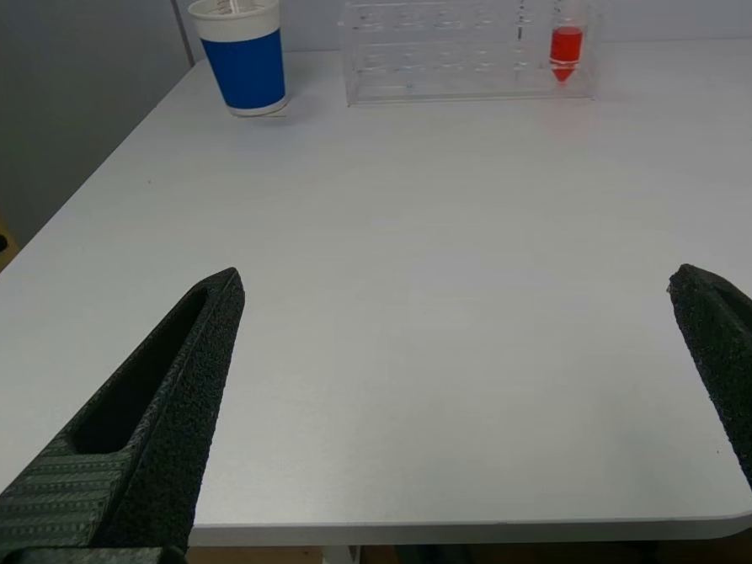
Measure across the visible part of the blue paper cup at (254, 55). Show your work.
Actual size ≈ 6.6 cm
Edge pixels: (207, 59), (282, 54)
Apparent size = √((282 - 207)² + (59 - 54)²) = 75 px
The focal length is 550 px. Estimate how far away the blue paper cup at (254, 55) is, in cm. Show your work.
Distance = focal length · actual size / apparent size = 550 · 6.6 / 75 = 48.4 cm
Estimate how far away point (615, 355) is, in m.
0.276
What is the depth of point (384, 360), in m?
0.280
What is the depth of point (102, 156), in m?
0.851
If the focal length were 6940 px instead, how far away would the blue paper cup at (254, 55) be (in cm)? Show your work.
Distance = focal length · actual size / apparent size = 6940 · 6.6 / 75 = 610.7 cm
